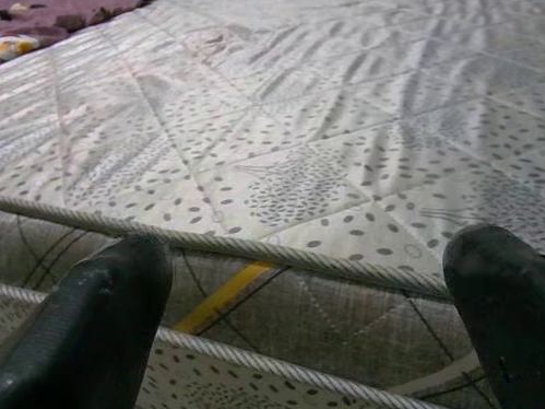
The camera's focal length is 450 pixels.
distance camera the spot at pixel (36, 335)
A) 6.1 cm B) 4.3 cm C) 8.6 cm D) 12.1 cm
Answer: A) 6.1 cm
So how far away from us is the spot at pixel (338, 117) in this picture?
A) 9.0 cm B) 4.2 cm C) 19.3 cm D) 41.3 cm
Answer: D) 41.3 cm
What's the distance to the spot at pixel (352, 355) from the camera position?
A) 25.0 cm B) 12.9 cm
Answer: A) 25.0 cm
